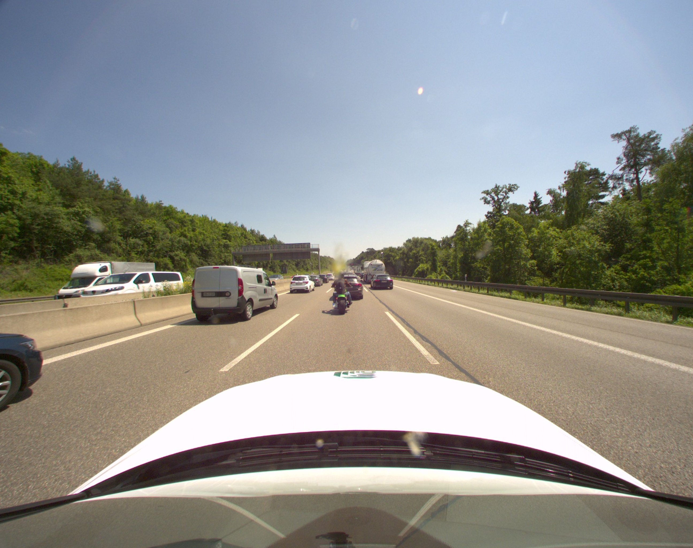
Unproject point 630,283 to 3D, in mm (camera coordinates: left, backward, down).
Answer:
(-20783, -19291, 828)

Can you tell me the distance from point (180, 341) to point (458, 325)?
727cm

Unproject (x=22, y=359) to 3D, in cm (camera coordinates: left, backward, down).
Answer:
(411, -324, 107)

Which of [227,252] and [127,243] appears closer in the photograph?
[127,243]

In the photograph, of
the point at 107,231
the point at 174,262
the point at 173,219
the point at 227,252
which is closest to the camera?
the point at 107,231

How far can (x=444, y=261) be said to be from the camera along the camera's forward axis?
7983cm

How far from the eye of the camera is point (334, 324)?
25.3 ft

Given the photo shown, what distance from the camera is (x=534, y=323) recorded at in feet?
24.9

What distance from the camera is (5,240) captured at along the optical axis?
26368 millimetres

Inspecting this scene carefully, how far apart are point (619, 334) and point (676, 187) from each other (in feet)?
91.7

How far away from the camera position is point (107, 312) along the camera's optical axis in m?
7.11

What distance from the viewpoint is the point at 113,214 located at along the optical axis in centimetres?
4119

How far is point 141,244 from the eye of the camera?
44140 mm

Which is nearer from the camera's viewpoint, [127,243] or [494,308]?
[494,308]

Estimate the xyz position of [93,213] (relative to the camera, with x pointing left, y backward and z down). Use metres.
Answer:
(35.21, -35.43, -7.95)

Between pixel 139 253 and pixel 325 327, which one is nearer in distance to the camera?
pixel 325 327

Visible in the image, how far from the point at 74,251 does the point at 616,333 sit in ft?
173

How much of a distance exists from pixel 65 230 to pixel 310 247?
134 ft

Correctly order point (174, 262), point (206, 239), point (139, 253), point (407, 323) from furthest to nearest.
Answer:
point (206, 239)
point (174, 262)
point (139, 253)
point (407, 323)

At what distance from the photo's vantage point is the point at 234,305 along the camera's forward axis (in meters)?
8.41

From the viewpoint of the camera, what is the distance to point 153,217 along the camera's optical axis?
53.5m

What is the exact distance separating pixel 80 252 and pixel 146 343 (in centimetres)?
4155

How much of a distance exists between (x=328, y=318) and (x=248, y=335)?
10.5ft
